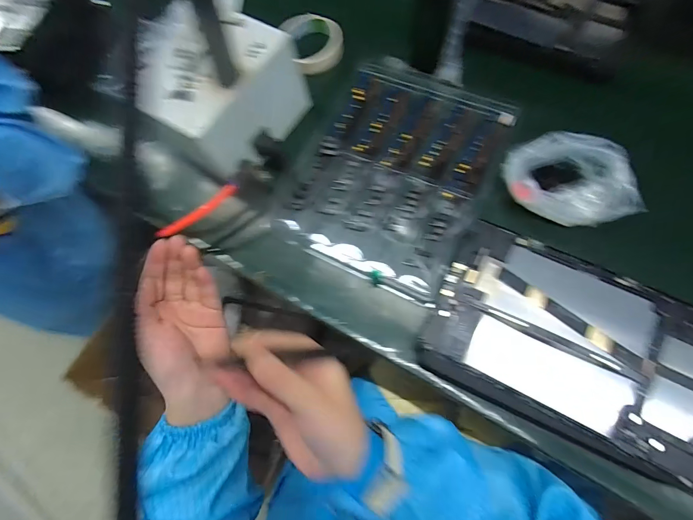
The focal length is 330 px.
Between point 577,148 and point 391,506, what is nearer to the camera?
point 391,506

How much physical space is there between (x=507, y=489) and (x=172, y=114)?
46.2cm

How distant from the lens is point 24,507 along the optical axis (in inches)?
42.44

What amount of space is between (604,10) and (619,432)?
502 mm

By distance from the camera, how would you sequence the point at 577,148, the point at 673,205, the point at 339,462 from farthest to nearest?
the point at 673,205, the point at 577,148, the point at 339,462

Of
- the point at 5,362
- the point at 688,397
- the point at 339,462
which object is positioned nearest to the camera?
the point at 339,462

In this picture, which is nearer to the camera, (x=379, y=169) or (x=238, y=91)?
(x=238, y=91)

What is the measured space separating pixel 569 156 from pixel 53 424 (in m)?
2.039

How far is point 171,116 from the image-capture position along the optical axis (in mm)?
333

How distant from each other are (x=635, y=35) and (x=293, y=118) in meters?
0.633

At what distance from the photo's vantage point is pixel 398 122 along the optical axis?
1.377 ft

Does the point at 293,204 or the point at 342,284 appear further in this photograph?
the point at 293,204

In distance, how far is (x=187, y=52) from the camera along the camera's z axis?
0.369m

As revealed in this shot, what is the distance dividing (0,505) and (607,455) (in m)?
1.714

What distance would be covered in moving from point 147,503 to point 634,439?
389mm

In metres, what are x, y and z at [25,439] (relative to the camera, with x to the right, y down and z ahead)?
(-1.313, 0.734, 1.329)

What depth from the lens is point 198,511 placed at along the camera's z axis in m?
0.247

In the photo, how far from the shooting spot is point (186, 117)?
33.5 cm

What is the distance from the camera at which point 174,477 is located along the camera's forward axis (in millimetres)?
237

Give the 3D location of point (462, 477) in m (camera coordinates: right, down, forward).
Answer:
(0.085, 0.160, 0.239)

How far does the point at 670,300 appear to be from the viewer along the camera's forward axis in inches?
11.71

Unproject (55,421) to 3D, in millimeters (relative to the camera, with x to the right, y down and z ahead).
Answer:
(-1278, 711, 1428)

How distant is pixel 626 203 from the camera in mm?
307
